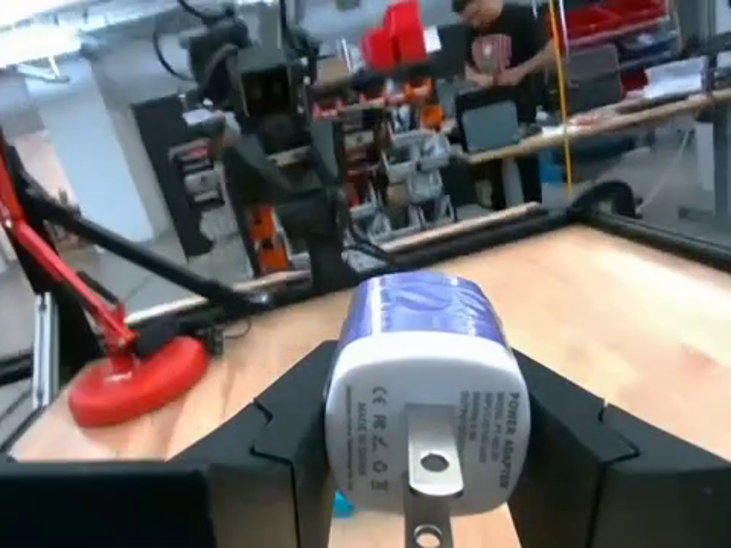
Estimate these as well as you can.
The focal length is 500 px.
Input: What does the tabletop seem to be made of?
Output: Light-colored wood
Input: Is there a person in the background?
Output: Yes, near the top.
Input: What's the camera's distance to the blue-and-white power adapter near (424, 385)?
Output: Depth: 0.2 feet.
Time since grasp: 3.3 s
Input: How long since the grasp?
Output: It has been 3.3 seconds since the grasp.
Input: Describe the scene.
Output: A black gripper holds a small white and blue device above a light wooden tabletop. A red lamp-like stand and a black robot arm are at the table's far side. Behind them is a workshop with storage bins, benches and a person in a dark shirt.
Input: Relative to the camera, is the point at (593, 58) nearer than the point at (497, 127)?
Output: nope
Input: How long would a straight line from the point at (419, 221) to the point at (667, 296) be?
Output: It comes to 6.5 feet.
